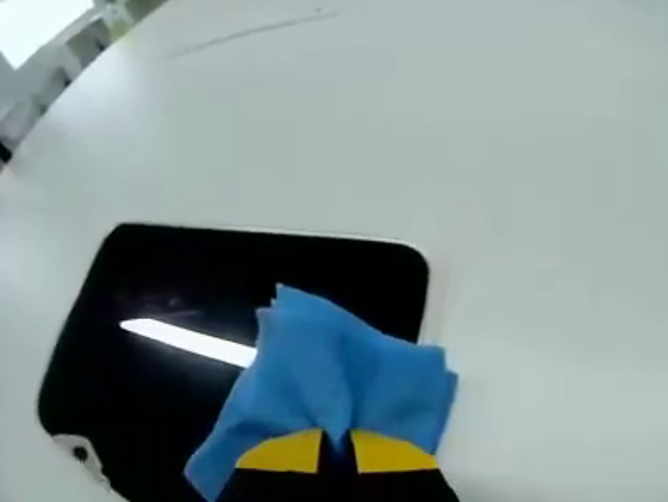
**Question:** Please determine how far apart the point at [217, 307] and the blue cleaning cloth at [334, 372] are. Use cm.
**Answer:** 8.1

**Question:** Find the distance between the point at [95, 34] and the camera. Use cm.
**Answer:** 299.9

**Question:** At what distance from the camera does the blue cleaning cloth at [334, 372] appear? Use cm.
**Answer:** 11.5

**Question:** Quick one: the point at [217, 307] nearer the lens than the point at [497, 33]? Yes or no?
**Answer:** Yes.

**Question:** Is the point at [421, 111] more distant from the camera than 45 centimetres? Yes or no?
**Answer:** No.

**Question:** What's the depth to the point at [384, 233]? Use cm.
**Answer:** 17.4

**Question:** What is the distance between the camera and the point at [463, 323]? Use cm.
**Answer:** 14.1

**Question:** Checking: how far is the point at [356, 211] from my camera right now? Use cm.
**Answer:** 18.6

